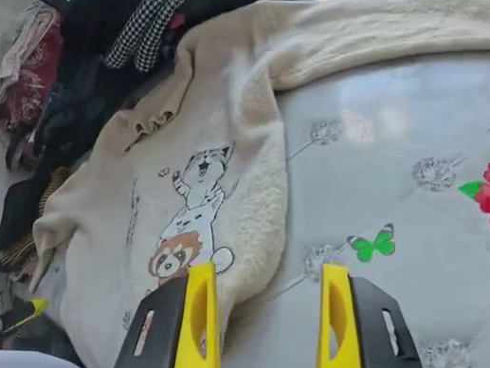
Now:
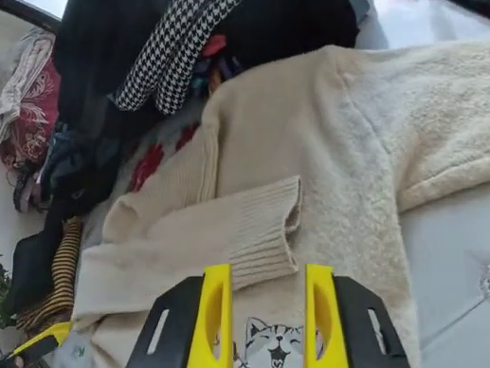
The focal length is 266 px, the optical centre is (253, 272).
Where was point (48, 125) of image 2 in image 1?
[44, 89]
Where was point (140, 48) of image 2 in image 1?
[124, 23]
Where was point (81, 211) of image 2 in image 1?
[68, 162]
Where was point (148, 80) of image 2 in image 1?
[129, 45]
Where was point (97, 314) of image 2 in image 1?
[72, 220]
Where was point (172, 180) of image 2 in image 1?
[140, 117]
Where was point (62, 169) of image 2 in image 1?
[55, 121]
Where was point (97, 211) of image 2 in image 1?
[80, 159]
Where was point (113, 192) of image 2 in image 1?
[95, 142]
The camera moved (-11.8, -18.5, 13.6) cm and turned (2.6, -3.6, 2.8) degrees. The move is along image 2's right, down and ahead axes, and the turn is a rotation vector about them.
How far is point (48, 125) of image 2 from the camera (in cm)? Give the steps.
Match in image 1: (44, 89)
Lens distortion: too large to triangulate
Depth by eye ≈ 115.7 cm
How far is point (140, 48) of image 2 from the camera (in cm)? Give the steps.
Match in image 1: (124, 23)
Lens distortion: too large to triangulate
Depth by eye ≈ 36.1 cm
